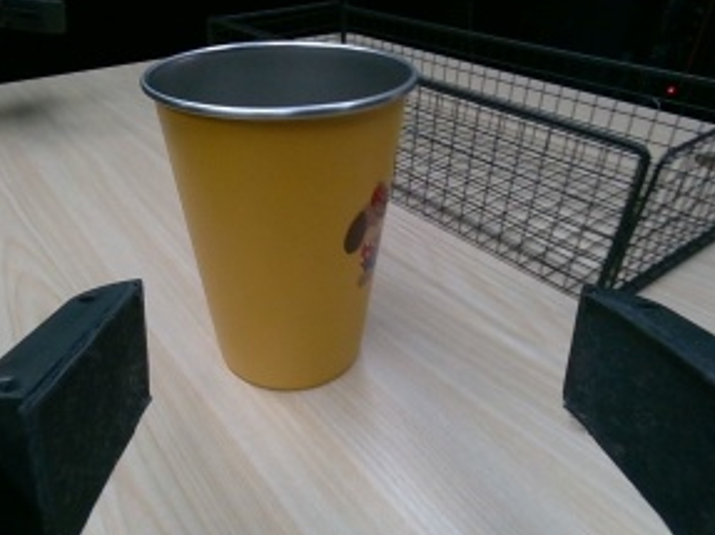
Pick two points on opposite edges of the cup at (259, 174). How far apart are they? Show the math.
Physical span ≈ 12.1 cm
Endpoints: (222, 352), (287, 43)
Span in pixels = sqrt((287 - 222)^2 + (352 - 43)^2) = 316 px
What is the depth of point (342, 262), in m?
0.17
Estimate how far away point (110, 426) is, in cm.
8.3
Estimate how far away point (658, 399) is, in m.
0.07
